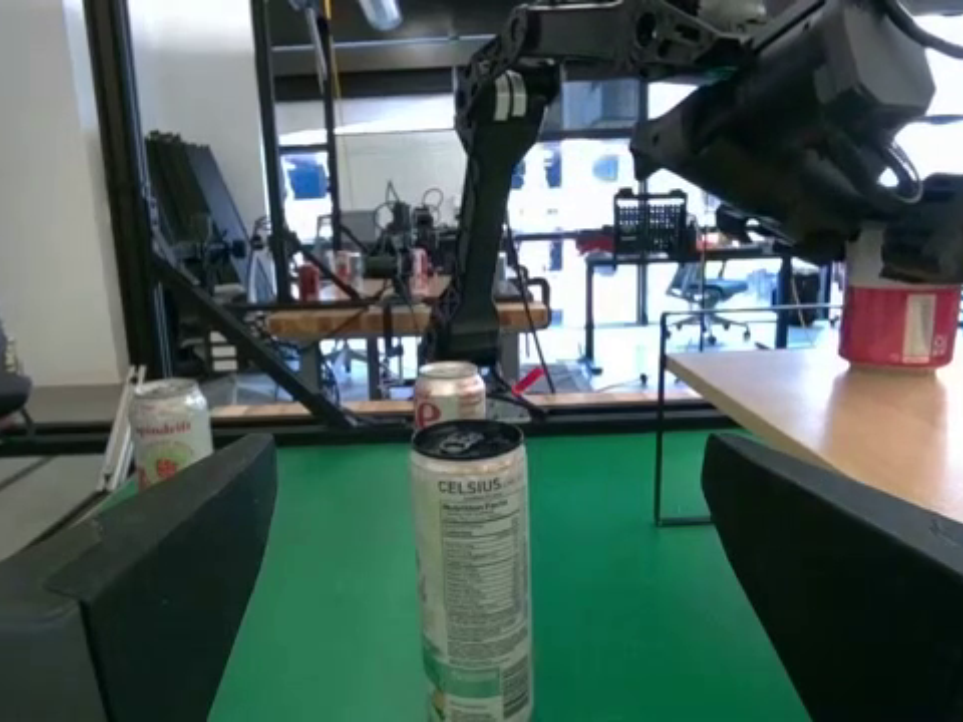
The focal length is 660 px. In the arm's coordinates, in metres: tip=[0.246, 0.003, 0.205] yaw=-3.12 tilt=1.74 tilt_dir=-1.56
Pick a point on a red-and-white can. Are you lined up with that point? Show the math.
Red-and-white can: pixel (897, 323)
Going straight down, the gripper lands: below the image
Offset right in the image ≈ 0.284 m
Offset up in the image ≈ 0.313 m
Image right, in the arm's axes = (cos(yaw), sin(yaw)) = (cos(-3.12), sin(-3.12)) = (-1.000, -0.022)
Image up, in the arm's axes = (-sin(yaw), cos(yaw)) = (0.022, -1.000)
Move = offset right × image right + offset up × image up = 0.284 × (-1.000, -0.022) + 0.313 × (0.022, -1.000) = (-0.277, -0.319) m
Target = tip + move = (0.246, 0.003) + (-0.277, -0.319) = (-0.031, -0.316) m
Distance to move = √((-0.277)² + (-0.319)²) = 0.422 m
Lined up (within 0.02 m)? 0.422 ≥ 0.02, so no
